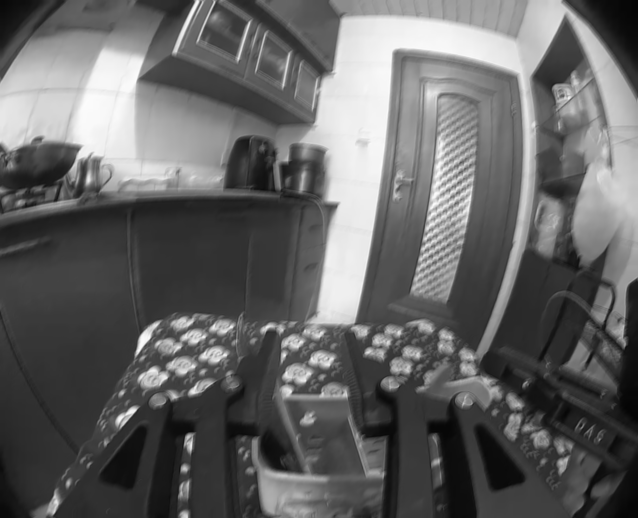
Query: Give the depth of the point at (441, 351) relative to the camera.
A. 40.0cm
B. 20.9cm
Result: A. 40.0cm
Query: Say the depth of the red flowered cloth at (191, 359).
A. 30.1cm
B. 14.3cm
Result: A. 30.1cm
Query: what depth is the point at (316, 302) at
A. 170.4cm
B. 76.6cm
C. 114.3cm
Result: A. 170.4cm
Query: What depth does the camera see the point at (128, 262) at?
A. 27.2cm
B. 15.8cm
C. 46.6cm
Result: C. 46.6cm
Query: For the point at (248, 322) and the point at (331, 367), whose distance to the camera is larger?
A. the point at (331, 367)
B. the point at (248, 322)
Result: B. the point at (248, 322)
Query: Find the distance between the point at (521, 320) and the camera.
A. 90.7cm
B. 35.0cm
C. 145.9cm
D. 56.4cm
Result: A. 90.7cm
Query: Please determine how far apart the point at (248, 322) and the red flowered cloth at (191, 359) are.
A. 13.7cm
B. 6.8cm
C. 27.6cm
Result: A. 13.7cm
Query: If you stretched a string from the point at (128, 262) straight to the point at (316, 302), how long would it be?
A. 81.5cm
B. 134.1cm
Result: B. 134.1cm
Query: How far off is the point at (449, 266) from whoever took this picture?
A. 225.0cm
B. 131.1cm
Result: B. 131.1cm
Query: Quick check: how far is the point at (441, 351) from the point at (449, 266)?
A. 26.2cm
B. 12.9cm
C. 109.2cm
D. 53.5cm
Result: C. 109.2cm
